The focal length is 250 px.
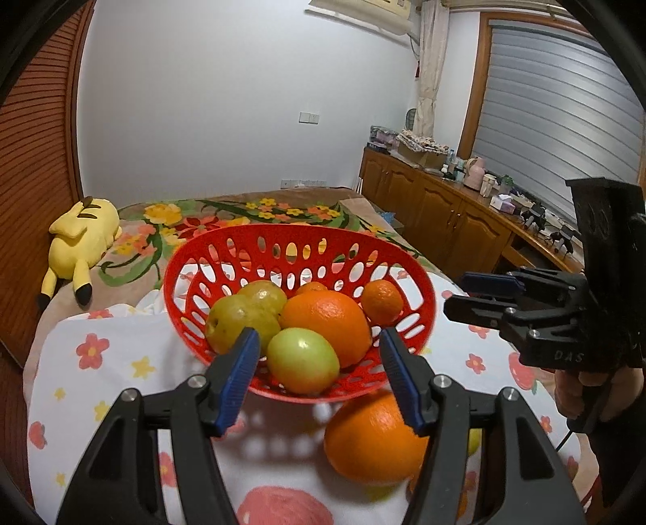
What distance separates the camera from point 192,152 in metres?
1.574

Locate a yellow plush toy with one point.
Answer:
(81,246)

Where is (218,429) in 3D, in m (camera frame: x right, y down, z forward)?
(-0.032, 0.050, 0.061)

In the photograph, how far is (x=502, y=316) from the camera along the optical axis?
0.122m

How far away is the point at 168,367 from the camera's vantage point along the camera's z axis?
211mm

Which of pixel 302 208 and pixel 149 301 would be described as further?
pixel 302 208

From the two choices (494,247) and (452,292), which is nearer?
(452,292)

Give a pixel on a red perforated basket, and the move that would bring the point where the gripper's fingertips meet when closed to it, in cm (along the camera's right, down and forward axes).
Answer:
(226, 250), offset (-10.9, -5.5, 14.2)

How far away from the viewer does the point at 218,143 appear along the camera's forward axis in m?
1.623

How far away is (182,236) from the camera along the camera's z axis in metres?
0.905

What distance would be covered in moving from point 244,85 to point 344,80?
83.1 cm

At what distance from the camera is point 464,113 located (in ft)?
4.772

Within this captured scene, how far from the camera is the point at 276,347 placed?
0.554 feet

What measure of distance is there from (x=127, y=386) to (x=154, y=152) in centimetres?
192.4

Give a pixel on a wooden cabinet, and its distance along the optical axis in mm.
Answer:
(444,210), 1451 mm

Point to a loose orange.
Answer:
[370, 440]

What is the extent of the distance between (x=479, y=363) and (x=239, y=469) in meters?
0.321

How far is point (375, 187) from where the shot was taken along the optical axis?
209.8 centimetres

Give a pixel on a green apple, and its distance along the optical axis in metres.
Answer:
(303, 359), 0.164 metres

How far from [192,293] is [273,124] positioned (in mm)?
1911

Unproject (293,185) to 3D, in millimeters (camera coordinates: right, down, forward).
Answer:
(-244, -731, 2116)

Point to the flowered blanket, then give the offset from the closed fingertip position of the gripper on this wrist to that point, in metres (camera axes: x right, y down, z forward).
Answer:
[250,213], offset (-0.334, -0.294, 1.001)

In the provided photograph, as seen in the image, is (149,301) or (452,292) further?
(149,301)
